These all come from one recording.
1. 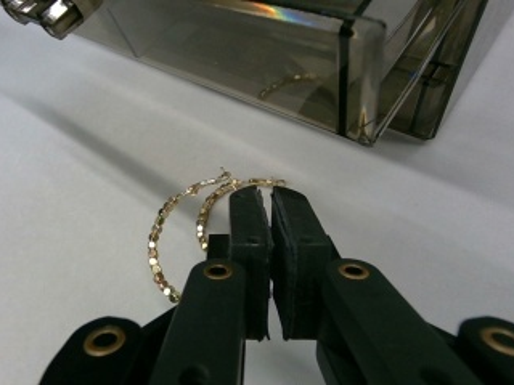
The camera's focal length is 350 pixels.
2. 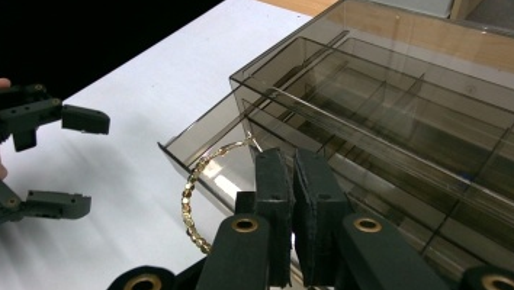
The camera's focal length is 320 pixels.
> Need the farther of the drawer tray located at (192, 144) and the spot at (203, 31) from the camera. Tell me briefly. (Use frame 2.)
Looks like the spot at (203, 31).
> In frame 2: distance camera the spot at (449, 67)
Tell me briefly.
About 243 mm.
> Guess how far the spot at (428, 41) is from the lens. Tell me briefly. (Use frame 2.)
Looks like 246 mm.
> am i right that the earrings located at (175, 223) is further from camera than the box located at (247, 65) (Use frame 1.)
yes
